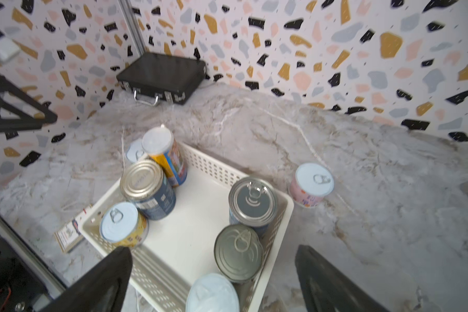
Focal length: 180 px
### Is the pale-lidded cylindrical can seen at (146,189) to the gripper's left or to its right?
I'd say left.

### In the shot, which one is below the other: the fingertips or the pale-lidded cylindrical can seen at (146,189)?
The fingertips appear below the pale-lidded cylindrical can seen at (146,189) in the shot.

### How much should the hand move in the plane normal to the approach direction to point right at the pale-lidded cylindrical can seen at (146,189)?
It's 131 millimetres to the left and 113 millimetres down.

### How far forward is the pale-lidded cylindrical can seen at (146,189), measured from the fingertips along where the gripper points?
About 206 millimetres along the axis.

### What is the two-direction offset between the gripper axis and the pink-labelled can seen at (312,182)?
To center the pink-labelled can seen at (312,182) on the tool axis, the gripper moves 203 millimetres to the right and 125 millimetres down.

